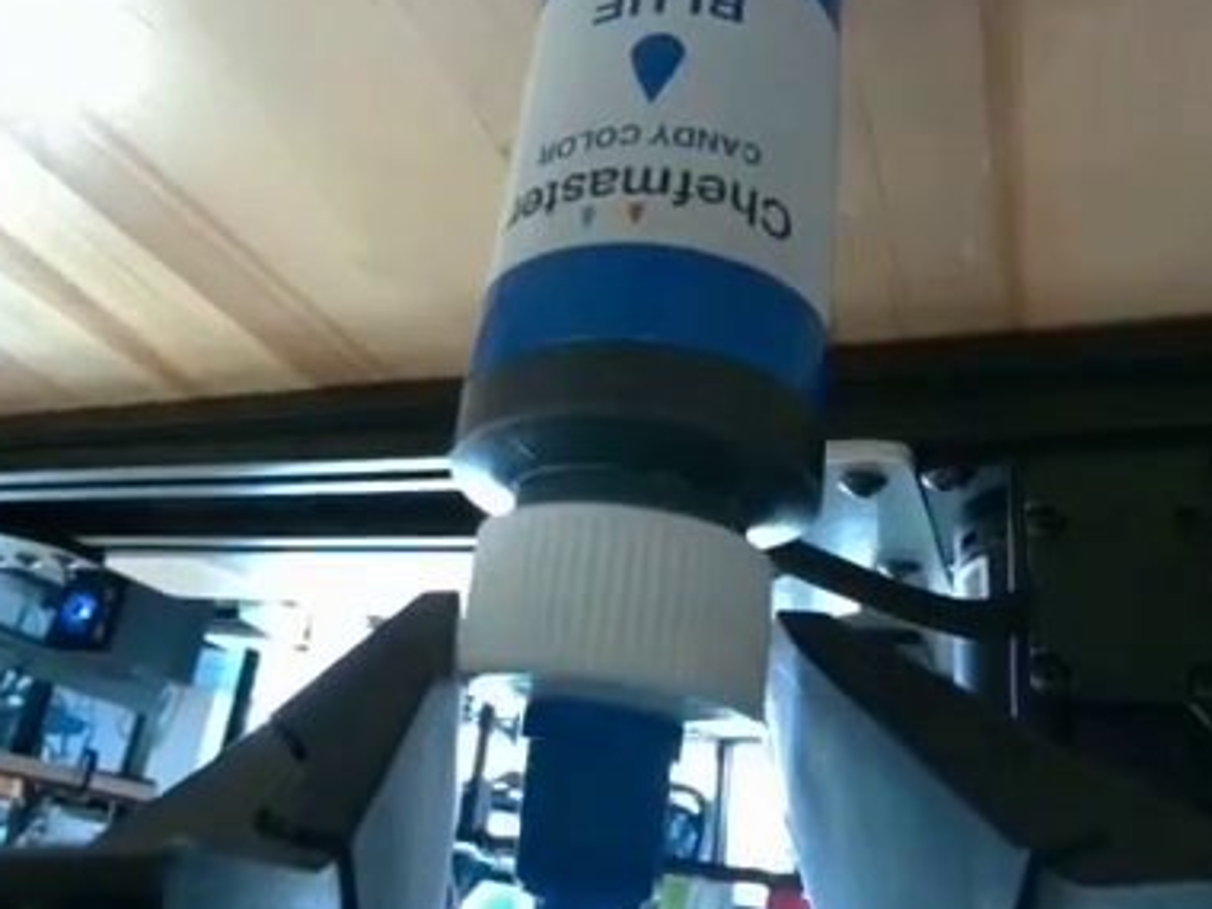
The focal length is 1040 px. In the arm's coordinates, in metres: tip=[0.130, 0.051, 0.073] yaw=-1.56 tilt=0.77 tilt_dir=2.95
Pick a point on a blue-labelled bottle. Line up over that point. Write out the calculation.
Blue-labelled bottle: pixel (636, 457)
Where the gripper would land: (714, 67)
Error right in the picture ≈ -0.002 m
Error up in the picture ≈ 0.024 m (measured in the arm's xy plane; from this camera angle, the point appears below the landing spot)
Picture right, in the arm's axes = (cos(yaw), sin(yaw)) = (cos(-1.56), sin(-1.56)) = (0.011, -1.000)
Picture up, in the arm's axes = (-sin(yaw), cos(yaw)) = (1.000, 0.011)
Move = error right * picture right + error up * picture up = -0.002 * (0.011, -1.000) + 0.024 * (1.000, 0.011) = (0.024, 0.002) m
Goal = tip + move = (0.130, 0.051) + (0.024, 0.002) = (0.154, 0.053) m
Distance to move = sqrt(0.024^2 + 0.002^2) = 0.024 m
Lined up before moving (within 0.02 m)? 0.024 >= 0.02, so no
